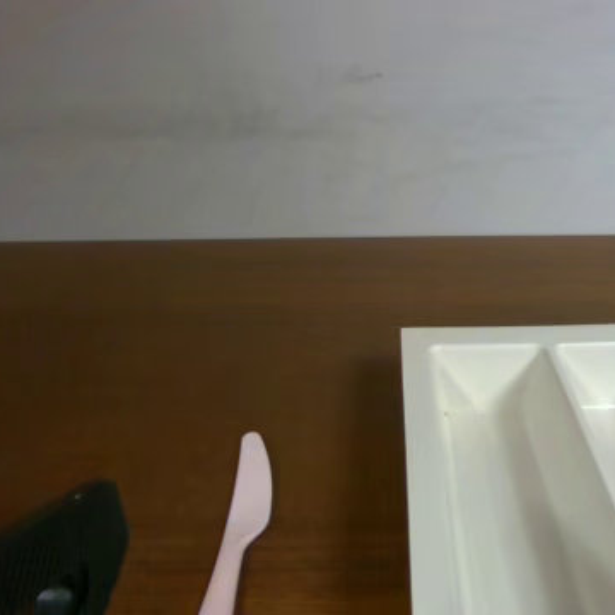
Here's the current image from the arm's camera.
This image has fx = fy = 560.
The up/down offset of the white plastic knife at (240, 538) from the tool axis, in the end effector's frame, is 156 mm down.
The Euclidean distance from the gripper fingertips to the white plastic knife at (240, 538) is 216 mm.
